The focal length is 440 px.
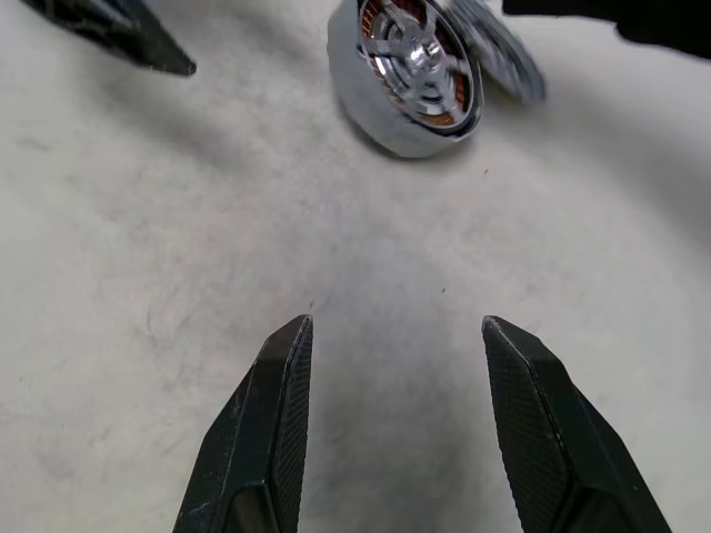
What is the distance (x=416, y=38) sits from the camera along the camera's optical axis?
0.729 ft

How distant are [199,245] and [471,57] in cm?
18.2

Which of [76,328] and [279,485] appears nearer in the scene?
[279,485]

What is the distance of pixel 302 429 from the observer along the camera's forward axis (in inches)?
3.35

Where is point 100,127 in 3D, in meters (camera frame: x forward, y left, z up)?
(0.178, 0.103, 0.057)

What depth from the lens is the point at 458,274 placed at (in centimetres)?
21.8

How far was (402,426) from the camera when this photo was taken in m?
0.171

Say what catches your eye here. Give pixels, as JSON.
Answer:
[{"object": "flat grey disc", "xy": [500, 57]}, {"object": "hub", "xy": [413, 54]}]

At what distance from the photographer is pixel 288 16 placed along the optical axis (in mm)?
244

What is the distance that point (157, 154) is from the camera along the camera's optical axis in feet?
0.604

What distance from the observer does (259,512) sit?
0.200ft

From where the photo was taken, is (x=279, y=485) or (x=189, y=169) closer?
(x=279, y=485)

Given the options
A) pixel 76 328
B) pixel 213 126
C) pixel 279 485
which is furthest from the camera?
pixel 213 126

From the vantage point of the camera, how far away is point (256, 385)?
0.075m

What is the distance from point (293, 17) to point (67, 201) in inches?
6.36

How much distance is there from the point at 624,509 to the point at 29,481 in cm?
15.2

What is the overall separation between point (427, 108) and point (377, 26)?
45mm

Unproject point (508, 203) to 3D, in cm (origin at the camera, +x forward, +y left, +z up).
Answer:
(25.8, -9.3, 3.7)
